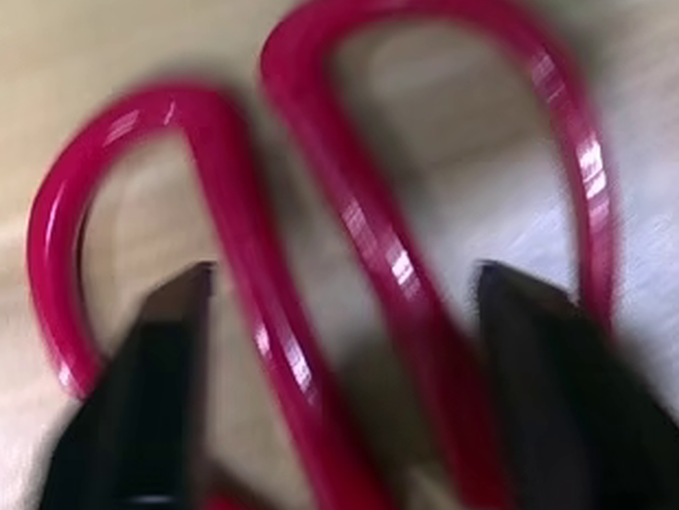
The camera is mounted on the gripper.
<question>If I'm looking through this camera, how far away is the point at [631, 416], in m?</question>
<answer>0.092 m</answer>
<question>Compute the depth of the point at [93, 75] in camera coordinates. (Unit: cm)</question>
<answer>16.3 cm</answer>
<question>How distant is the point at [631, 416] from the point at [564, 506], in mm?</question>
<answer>12 mm</answer>
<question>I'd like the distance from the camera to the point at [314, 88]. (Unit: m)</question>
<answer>0.146 m</answer>
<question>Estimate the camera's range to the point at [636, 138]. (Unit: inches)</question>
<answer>5.7 in</answer>
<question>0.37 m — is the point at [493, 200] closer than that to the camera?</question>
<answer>Yep</answer>
